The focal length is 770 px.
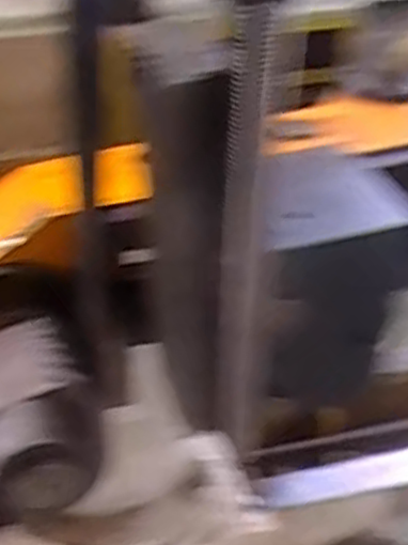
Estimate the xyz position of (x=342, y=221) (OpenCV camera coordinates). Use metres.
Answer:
(0.073, -0.026, 0.431)

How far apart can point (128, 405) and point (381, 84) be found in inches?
16.59

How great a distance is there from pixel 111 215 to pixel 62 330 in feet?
0.258

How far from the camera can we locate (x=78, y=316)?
0.463 meters

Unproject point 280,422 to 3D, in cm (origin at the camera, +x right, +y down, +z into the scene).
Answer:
(11.6, 23.1, 118.7)

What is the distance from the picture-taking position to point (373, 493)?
1143mm

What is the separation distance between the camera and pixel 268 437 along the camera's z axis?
46.56 inches

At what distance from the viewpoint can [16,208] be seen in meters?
0.530

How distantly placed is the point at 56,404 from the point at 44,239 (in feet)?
0.355

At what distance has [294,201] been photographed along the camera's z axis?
447 mm

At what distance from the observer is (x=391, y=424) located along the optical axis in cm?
127.0

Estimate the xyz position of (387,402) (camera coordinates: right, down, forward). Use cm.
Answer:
(29.6, 21.4, 128.9)

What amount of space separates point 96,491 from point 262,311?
1.846ft

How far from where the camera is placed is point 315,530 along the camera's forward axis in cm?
118.2

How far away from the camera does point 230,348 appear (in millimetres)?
421

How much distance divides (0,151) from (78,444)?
249mm

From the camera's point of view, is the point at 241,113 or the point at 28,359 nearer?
the point at 241,113

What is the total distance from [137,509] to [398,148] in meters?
0.598

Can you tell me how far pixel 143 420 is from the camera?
34.16 inches
